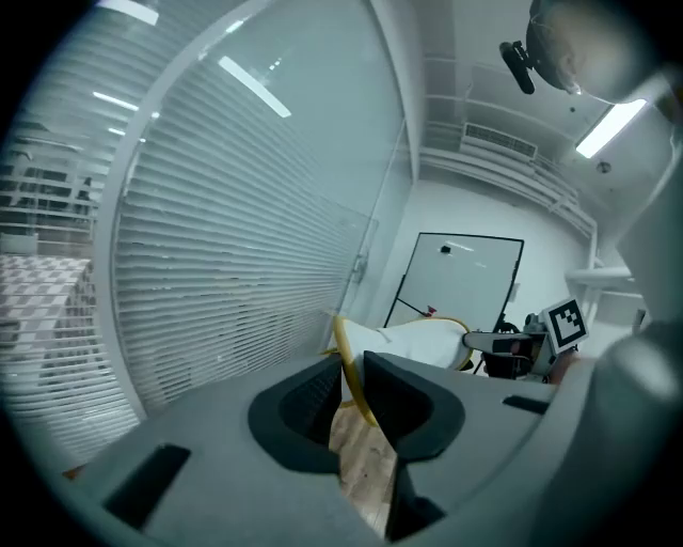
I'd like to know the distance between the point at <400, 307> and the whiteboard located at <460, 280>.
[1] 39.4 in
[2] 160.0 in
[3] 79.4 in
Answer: 1
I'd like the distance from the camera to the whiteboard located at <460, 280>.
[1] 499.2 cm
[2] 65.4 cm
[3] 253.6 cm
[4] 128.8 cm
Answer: 4
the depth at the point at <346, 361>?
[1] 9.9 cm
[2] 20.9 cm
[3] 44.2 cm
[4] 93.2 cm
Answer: 1
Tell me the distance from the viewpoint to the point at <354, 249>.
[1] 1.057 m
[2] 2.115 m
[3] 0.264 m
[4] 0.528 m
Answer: 1
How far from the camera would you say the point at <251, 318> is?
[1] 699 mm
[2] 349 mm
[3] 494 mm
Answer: 3
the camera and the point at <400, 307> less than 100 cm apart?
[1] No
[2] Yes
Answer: 1
